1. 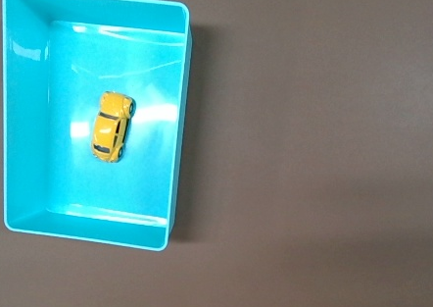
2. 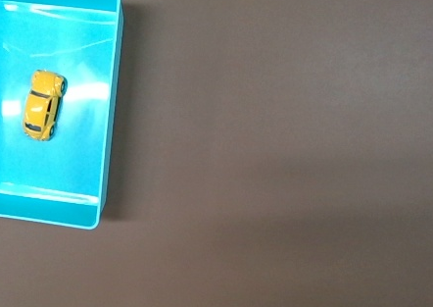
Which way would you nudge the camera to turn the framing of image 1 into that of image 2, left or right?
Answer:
right
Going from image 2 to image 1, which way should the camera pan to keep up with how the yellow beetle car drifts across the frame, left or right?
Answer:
right
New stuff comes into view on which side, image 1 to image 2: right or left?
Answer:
right
